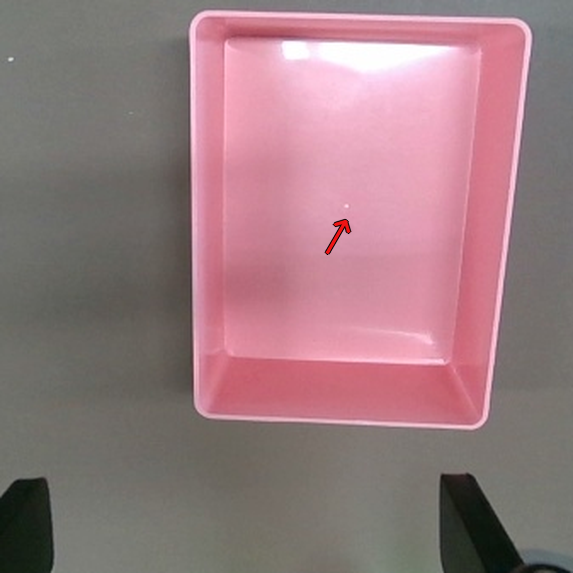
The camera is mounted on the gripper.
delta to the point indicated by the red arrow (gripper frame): Right 0.066 m, then up 0.032 m, then forward 0.442 m
